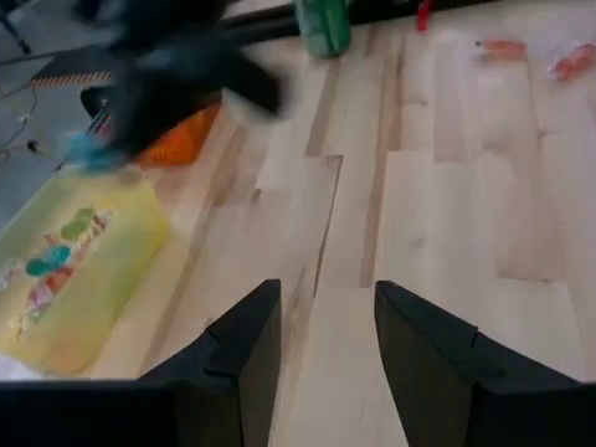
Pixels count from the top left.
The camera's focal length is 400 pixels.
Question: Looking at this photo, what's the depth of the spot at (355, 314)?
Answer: 0.298 metres

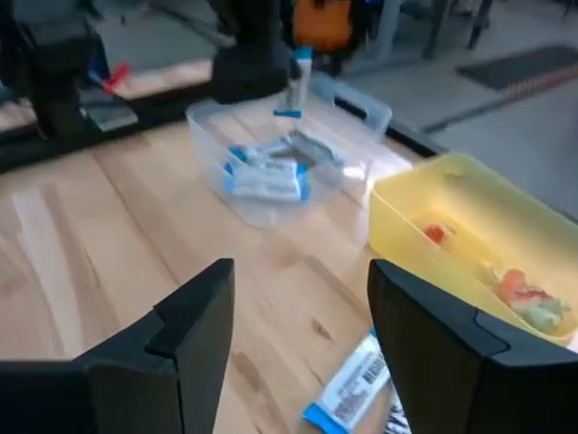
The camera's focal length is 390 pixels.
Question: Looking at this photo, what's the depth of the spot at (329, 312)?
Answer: 0.328 metres

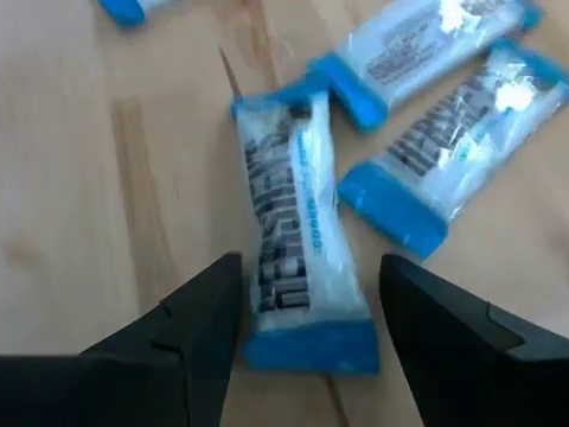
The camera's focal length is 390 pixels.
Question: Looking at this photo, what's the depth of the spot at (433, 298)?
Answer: 0.080 metres

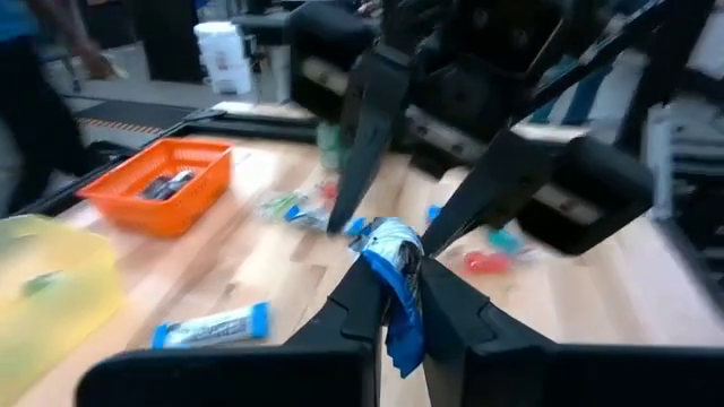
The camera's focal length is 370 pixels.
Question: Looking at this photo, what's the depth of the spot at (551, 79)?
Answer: 0.497 metres

